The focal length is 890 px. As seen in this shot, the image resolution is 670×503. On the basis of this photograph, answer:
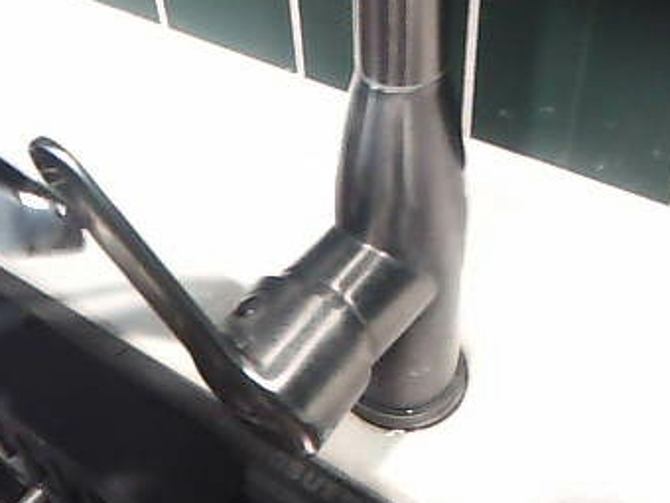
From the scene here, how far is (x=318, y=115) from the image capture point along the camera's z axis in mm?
369

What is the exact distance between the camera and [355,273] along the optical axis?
256mm

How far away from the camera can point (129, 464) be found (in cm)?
31.1

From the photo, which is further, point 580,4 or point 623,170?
point 623,170

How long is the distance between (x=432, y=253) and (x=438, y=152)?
3.4 centimetres

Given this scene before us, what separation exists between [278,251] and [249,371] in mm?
154

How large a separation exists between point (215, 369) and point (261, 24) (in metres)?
0.183

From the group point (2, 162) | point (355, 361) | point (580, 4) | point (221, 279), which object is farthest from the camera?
point (221, 279)

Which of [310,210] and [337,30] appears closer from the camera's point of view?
[337,30]

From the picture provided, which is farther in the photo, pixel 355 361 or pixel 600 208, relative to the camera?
pixel 600 208

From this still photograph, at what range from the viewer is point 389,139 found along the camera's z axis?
0.236 m

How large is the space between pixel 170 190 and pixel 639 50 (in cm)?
22.1

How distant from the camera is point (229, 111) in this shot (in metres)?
0.399

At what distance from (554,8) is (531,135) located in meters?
0.053

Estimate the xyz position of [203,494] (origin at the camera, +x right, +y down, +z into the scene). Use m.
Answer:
(-0.044, 0.081, 0.302)

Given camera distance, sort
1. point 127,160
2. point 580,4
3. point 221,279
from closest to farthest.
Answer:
point 580,4 → point 221,279 → point 127,160

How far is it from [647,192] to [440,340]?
9.0 centimetres

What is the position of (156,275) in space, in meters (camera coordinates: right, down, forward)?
(-0.047, 0.006, 0.233)

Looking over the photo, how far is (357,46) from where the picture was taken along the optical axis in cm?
22.5

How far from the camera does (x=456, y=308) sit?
0.294 metres

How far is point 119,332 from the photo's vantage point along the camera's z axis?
359 mm

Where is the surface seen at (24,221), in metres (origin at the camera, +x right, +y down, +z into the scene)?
(-0.066, -0.006, 0.188)

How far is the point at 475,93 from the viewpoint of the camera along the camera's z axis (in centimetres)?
32.7
